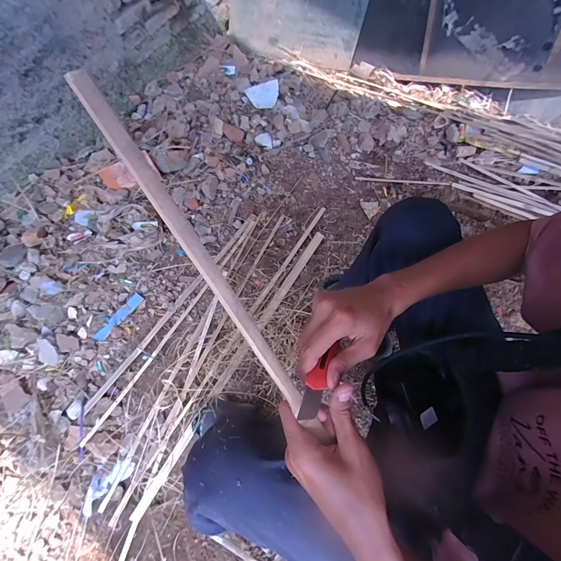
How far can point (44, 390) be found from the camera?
2.974 ft

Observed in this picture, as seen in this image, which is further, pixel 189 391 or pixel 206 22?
pixel 206 22

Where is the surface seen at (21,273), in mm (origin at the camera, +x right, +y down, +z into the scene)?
(-902, -23, 1045)

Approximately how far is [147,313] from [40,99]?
0.938m

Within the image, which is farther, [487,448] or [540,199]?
[540,199]

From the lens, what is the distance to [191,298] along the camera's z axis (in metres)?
1.037

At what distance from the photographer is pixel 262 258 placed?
1.060 m

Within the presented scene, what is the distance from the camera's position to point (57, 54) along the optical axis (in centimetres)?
111.2

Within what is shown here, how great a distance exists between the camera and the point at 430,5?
3.677ft

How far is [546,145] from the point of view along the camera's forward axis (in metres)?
1.088

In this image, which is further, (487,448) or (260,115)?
(260,115)

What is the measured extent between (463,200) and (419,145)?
28.3 cm

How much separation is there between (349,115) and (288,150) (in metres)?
0.285

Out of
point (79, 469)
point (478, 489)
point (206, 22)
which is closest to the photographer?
point (478, 489)

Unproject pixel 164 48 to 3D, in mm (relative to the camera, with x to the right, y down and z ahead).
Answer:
(-535, -1073, 1390)

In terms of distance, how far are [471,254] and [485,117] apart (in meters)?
1.102

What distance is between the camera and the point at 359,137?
1229mm

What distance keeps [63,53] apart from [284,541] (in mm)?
1604

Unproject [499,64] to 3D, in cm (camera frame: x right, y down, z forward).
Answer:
(80.6, -79.5, 110.5)

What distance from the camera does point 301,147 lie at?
1261 millimetres

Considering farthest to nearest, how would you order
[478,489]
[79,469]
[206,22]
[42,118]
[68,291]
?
[206,22] > [42,118] > [68,291] > [79,469] > [478,489]

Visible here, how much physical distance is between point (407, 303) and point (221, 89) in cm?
142.9

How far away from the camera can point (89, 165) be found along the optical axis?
126.4 cm
